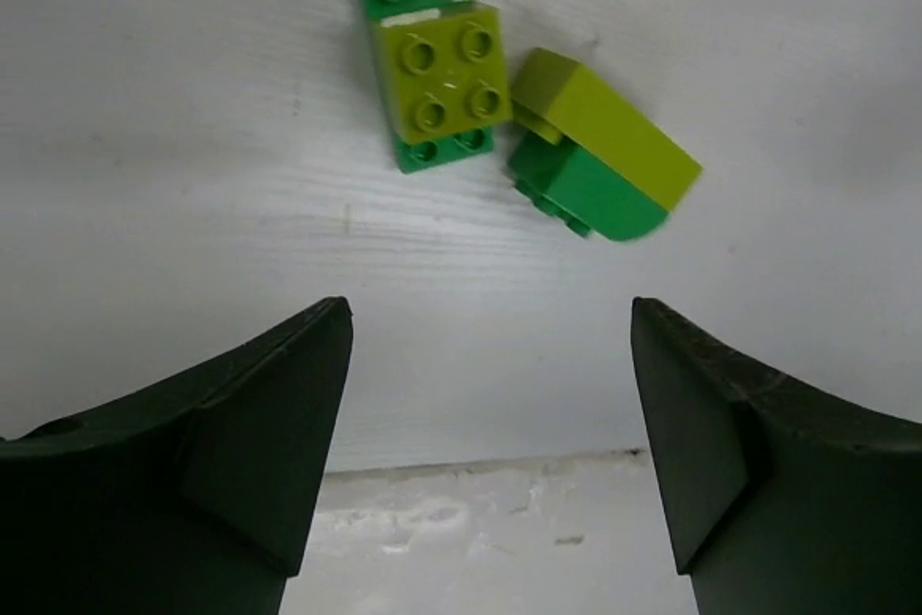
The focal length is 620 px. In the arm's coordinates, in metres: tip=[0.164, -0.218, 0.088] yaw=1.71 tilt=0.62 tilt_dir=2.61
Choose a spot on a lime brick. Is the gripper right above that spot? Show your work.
Lime brick: at (561, 99)
Spot straight below the gripper: (404, 211)
Gap right in the image ≈ 0.040 m
Gap up in the image ≈ 0.041 m
Image right, in the arm's axes = (cos(yaw), sin(yaw)) = (cos(1.71), sin(1.71)) = (-0.139, 0.990)
Image up, in the arm's axes = (-sin(yaw), cos(yaw)) = (-0.990, -0.139)
Move = gap right × image right + gap up × image up = 0.040 × (-0.139, 0.990) + 0.041 × (-0.990, -0.139) = (-0.046, 0.034) m
Goal = tip + move = (0.164, -0.218) + (-0.046, 0.034) = (0.118, -0.184) m
Length of the move = √((-0.046)² + 0.034²) = 0.057 m
Lined up (within 0.02 m)? 0.057 ≥ 0.02, so no
